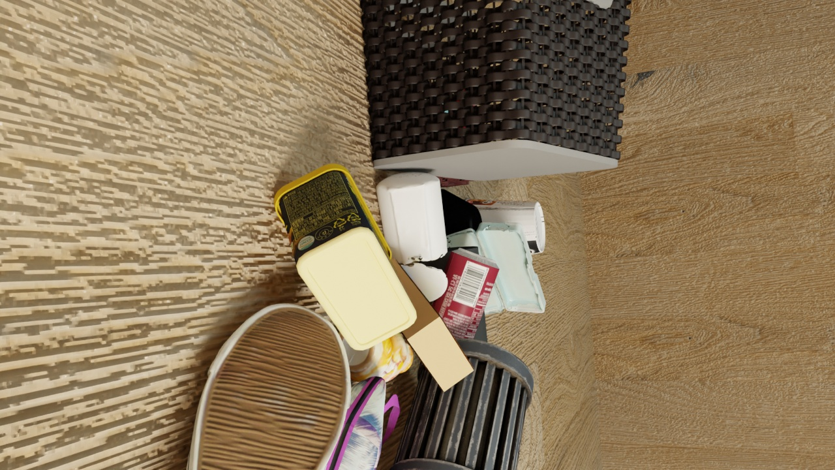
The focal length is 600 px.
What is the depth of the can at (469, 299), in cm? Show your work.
Endpoints: (480, 255), (453, 336)
Real span ≈ 10.5 cm
Span in the image = √((480 − 453)² + (336 − 255)²) = 85 px
Depth = focal length × real span / span in the image = 600 × 10.5 / 85 = 74.1 cm
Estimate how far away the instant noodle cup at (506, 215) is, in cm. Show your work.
Endpoints: (467, 201), (540, 204)
Real span ≈ 12.5 cm
Span in the image = √((540 − 467)² + (204 − 201)²) = 73 px
Depth = focal length × real span / span in the image = 600 × 12.5 / 73 = 102.7 cm
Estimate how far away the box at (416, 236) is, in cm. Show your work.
Endpoints: (414, 172), (429, 301)
Real span ≈ 15.5 cm
Span in the image = √((429 − 414)² + (301 − 172)²) = 130 px
Depth = focal length × real span / span in the image = 600 × 15.5 / 130 = 71.5 cm
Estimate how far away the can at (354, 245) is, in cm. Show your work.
Endpoints: (302, 177), (383, 340)
Real span ≈ 15.9 cm
Span in the image = √((383 − 302)² + (340 − 177)²) = 182 px
Depth = focal length × real span / span in the image = 600 × 15.9 / 182 = 52.4 cm
